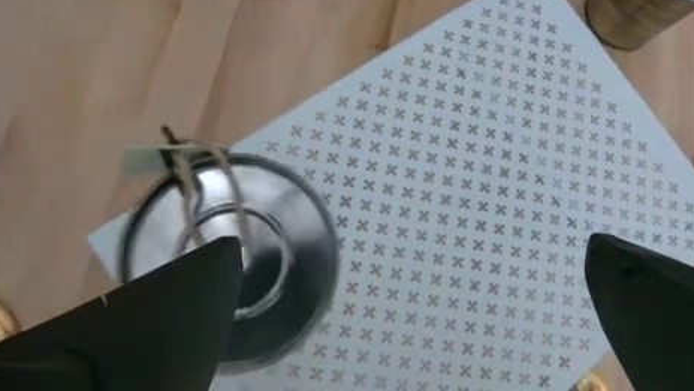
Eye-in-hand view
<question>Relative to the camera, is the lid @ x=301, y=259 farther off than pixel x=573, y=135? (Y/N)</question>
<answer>N</answer>
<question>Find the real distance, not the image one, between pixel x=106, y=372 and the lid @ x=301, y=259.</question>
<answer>about 11.6 centimeters</answer>
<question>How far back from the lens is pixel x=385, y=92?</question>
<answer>about 28.4 centimeters</answer>
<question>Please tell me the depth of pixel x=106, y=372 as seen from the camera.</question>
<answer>about 6.4 centimeters</answer>
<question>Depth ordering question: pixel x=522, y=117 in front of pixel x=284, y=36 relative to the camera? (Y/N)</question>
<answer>Y</answer>
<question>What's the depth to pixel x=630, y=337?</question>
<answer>about 9.0 centimeters</answer>
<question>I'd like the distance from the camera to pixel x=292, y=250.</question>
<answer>about 17.9 centimeters</answer>
